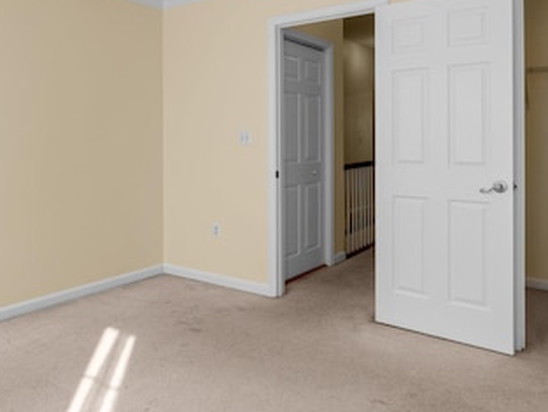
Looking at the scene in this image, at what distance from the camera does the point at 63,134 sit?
3689 mm

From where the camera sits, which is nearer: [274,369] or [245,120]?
[274,369]

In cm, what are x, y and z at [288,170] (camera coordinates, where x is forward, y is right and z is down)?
(453, 10, -31)

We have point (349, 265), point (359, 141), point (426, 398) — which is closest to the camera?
point (426, 398)

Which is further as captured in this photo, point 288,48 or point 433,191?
point 288,48

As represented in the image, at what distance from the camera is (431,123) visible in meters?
3.45

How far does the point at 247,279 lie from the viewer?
4416 millimetres

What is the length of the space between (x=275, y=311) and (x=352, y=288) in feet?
2.89

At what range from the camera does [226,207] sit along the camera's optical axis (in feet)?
14.7

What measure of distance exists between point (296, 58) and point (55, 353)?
3.06 m

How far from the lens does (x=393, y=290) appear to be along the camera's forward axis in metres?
3.71

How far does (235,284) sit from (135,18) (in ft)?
7.99

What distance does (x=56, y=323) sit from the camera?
3417 millimetres

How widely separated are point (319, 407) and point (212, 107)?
2621mm

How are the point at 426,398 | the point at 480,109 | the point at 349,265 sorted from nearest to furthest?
the point at 426,398, the point at 480,109, the point at 349,265

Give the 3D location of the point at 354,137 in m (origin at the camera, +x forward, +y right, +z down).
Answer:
(6.43, 0.91, -0.84)

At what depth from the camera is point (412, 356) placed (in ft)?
10.7

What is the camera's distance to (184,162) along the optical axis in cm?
463

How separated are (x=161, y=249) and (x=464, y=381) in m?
2.72

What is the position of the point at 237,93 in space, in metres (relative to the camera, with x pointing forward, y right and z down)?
(4.28, -0.31, -0.94)

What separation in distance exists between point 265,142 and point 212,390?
2071 millimetres

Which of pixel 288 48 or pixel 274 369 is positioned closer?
pixel 274 369

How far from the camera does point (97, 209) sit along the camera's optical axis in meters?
4.06
